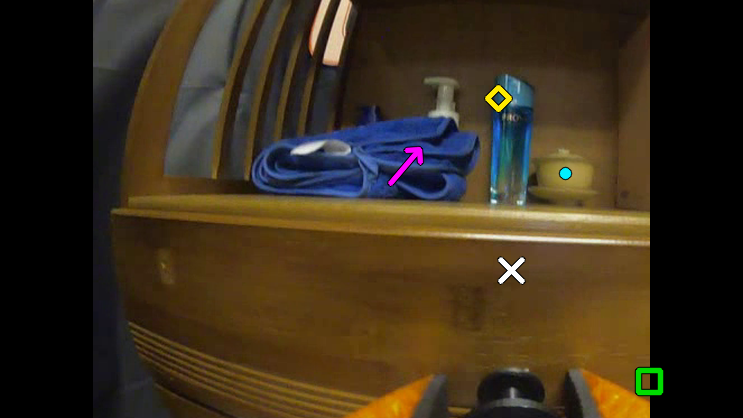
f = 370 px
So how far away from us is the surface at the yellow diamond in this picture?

44.2 cm

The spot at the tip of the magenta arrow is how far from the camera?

29.4 cm

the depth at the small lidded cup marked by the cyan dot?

38.8 cm

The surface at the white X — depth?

13.6 cm

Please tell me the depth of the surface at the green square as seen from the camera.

11.3 cm

